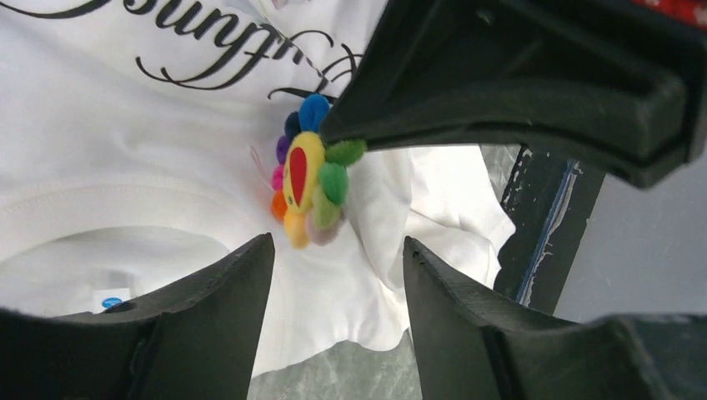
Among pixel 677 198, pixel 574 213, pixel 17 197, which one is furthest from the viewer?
pixel 677 198

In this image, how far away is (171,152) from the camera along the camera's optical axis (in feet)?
0.600

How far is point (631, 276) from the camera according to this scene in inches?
16.09

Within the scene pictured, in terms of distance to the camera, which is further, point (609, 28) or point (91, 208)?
point (91, 208)

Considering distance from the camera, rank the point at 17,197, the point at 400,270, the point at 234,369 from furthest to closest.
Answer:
the point at 400,270
the point at 17,197
the point at 234,369

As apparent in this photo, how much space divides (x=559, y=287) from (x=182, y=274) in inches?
13.17

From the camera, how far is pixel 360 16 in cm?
21.5

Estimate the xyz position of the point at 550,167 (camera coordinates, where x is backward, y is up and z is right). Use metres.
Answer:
(-0.315, 0.030, 0.174)

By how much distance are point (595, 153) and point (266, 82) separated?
0.471 ft

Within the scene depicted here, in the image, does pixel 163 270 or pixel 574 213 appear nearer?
pixel 163 270

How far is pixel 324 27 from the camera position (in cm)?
20.8

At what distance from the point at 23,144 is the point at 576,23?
0.701ft

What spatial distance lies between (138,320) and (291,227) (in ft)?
0.348

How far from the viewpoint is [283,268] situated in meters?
0.224

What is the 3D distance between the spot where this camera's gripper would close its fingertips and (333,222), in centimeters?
0.9

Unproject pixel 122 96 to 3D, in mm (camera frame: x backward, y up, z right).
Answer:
(-170, 51, -110)

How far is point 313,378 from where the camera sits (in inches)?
9.90

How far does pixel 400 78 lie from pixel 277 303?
15.5 centimetres

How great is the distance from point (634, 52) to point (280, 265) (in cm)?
19.4

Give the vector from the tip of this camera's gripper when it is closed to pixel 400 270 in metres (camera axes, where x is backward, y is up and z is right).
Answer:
(-0.068, -0.024, 0.035)

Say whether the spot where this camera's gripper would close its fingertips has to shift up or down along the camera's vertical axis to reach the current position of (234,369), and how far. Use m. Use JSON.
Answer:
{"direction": "down", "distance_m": 0.029}

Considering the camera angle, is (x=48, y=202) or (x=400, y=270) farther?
(x=400, y=270)

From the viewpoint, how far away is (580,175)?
0.328m

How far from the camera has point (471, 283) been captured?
9.5cm

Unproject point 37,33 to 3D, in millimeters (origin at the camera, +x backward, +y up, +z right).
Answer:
(-154, 73, -135)

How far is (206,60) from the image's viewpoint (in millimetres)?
171

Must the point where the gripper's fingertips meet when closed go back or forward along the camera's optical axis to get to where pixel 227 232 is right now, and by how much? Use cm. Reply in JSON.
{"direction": "forward", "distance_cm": 5.4}
